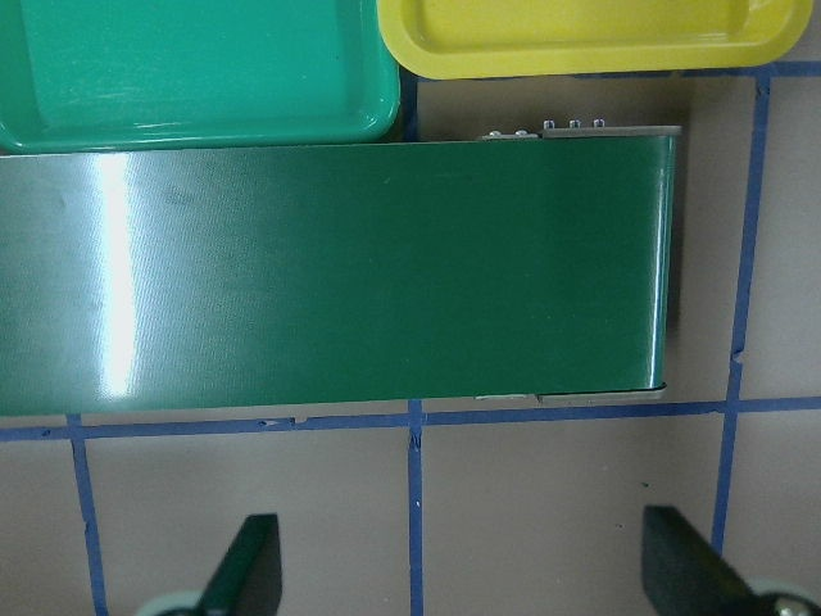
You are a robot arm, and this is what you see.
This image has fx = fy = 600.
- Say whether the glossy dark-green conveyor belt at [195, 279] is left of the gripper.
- Yes.
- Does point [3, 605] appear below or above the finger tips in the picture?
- Below.
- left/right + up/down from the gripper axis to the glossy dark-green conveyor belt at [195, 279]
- 136 mm left and 54 mm up.
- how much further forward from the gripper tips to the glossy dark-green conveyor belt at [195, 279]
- 187 mm.
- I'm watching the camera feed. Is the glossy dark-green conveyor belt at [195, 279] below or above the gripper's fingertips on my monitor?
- Above.
